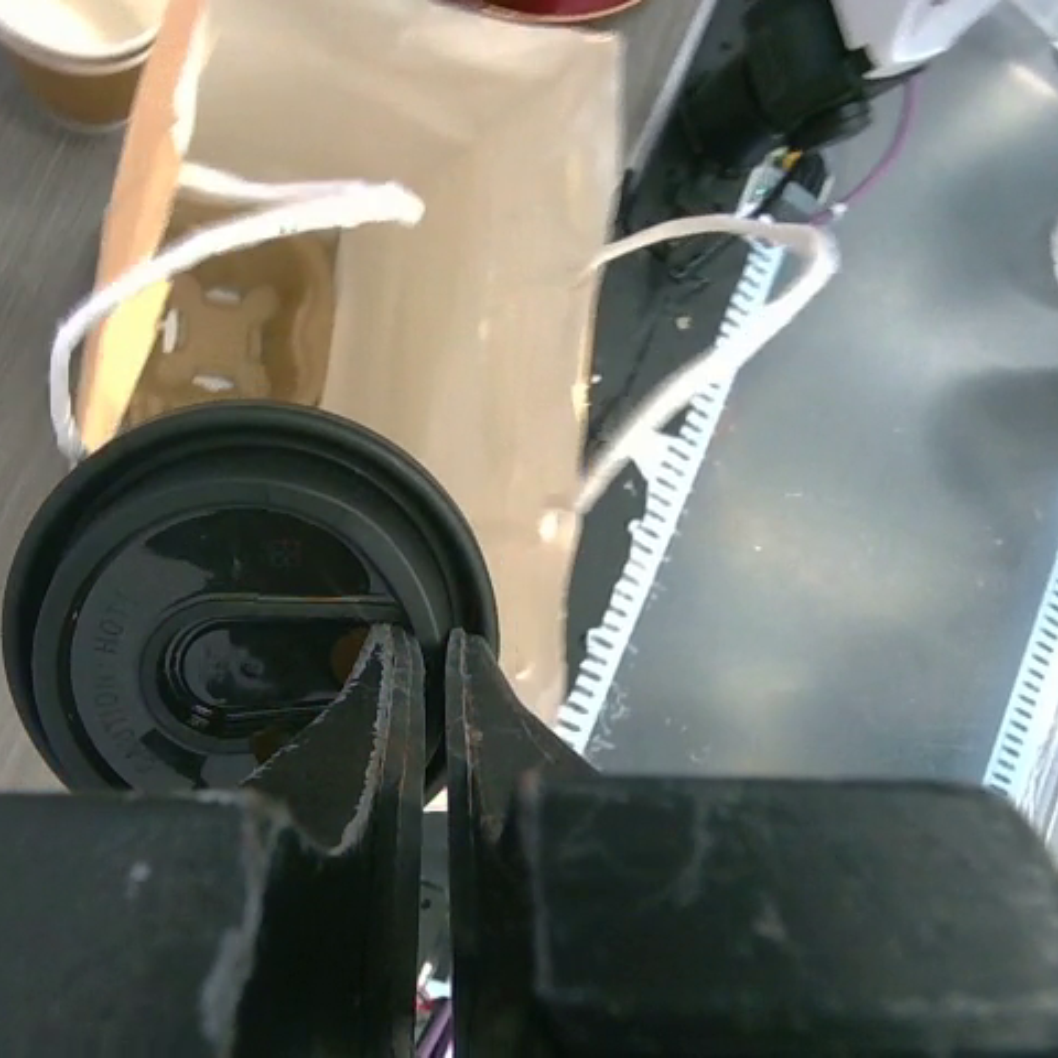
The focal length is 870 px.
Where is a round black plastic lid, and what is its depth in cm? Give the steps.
Position in the image: (199, 583)
Opposite edges: (10, 677), (448, 498)
Span in pixels = sqrt((448 - 10)^2 + (677 - 498)^2) = 473 px
Actual span ≈ 8.0 cm
Depth = focal length * actual span / span in pixels = 870 * 8.0 / 473 = 14.7 cm
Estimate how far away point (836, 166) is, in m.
0.611
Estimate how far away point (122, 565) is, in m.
0.141
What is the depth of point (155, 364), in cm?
44.6
